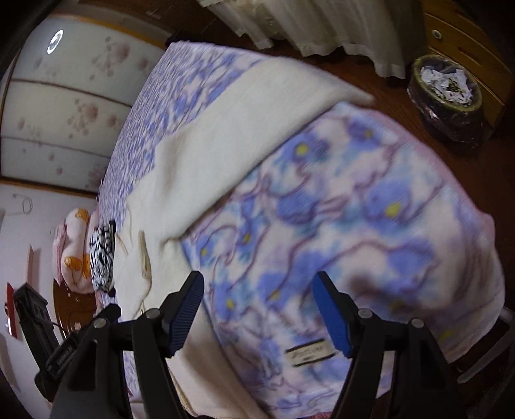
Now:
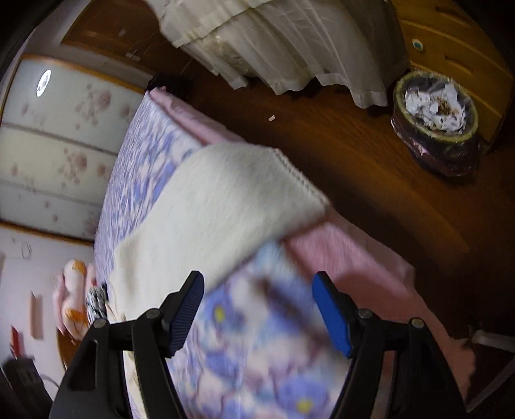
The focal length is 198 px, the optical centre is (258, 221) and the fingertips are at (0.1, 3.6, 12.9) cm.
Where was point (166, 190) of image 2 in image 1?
[232, 86]
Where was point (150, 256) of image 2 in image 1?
[204, 142]
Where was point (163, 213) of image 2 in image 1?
[230, 100]
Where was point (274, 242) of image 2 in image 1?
[346, 101]
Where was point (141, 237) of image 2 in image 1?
[193, 128]
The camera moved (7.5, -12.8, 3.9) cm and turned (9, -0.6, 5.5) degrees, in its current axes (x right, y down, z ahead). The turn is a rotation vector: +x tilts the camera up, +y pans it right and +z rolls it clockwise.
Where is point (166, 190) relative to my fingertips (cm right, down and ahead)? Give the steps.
Same point in image 1: (232, 86)
Lens distortion: large, but it mostly cancels out here
With the camera's turn undone = (232, 86) rotated by (-9, 0.6, -5.5) degrees = (226, 130)
Shift in x = 226 - 166 = 60 px
Pixels from centre = 226 - 258 = -32 px
Depth = (focal length · move right - pixels from centre · move ahead) / shift = (198 · 7.5 - (-32) · 3.9) / 60 = (1485 - (-124.8)) / 60 = 1609.8 / 60 = 26.8 cm
Right of the camera ≈ -13.7 cm
Down from the camera ≈ -4.6 cm
Offset = (right, down, depth) - fingertips = (-13.7, -4.6, 26.8) - (0.1, 3.6, 12.9) = (-13.8, -8.2, 13.9) cm
Between the fingers? no
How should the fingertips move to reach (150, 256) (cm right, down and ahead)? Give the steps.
Same point in image 1: (204, 142)
Lens distortion: too large to triangulate
Depth ≈ 27.2 cm
Right of the camera ≈ -16.9 cm
Down from the camera ≈ 5.5 cm
Offset = (right, down, depth) - fingertips = (-16.9, 5.5, 27.2) - (0.1, 3.6, 12.9) = (-17.0, 1.9, 14.3) cm
Between the fingers? no
